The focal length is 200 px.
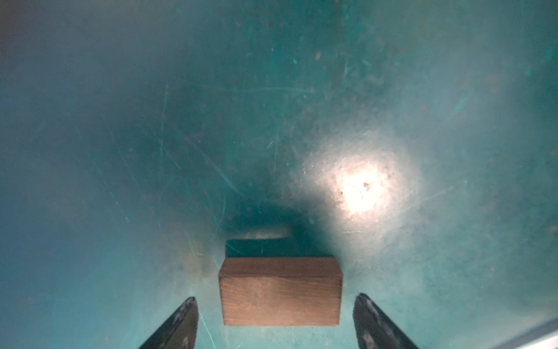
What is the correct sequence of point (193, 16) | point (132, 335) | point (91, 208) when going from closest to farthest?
point (193, 16), point (91, 208), point (132, 335)

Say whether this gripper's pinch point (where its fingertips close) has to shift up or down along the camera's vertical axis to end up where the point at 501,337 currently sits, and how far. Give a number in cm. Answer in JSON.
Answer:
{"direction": "down", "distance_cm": 3.1}

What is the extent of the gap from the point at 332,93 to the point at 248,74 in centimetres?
3.6

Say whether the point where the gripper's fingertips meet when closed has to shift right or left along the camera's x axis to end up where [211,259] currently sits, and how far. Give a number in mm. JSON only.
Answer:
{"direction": "left", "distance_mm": 35}

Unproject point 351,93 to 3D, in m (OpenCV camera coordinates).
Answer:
(0.032, -0.038, 0.083)

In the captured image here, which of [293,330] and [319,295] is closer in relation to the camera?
[319,295]

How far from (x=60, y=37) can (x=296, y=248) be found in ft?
0.443

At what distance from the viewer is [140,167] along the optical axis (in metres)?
0.095

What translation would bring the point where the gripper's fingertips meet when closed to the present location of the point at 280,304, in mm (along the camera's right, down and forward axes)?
(3, 2, 4)

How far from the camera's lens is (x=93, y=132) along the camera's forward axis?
9.1 cm

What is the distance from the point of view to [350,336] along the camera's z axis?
0.393ft

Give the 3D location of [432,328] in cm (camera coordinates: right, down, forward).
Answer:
(9.3, 7.7, 11.6)

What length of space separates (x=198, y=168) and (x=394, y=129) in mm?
91

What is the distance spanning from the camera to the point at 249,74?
82mm

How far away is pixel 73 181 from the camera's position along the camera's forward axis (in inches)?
3.84

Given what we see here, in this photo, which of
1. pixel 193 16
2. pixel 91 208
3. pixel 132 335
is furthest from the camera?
pixel 132 335

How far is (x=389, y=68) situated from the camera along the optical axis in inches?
3.15

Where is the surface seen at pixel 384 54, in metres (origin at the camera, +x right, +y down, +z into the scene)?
(0.044, -0.051, 0.079)

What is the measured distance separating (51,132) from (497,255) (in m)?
0.227

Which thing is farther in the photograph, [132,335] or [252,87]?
[132,335]

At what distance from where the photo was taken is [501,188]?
0.092m

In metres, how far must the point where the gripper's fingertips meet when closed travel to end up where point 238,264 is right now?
0.025

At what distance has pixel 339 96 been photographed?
83 millimetres

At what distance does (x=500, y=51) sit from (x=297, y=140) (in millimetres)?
85

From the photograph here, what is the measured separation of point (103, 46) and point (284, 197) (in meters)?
0.098

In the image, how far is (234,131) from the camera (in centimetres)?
8.9

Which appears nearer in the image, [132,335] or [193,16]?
[193,16]
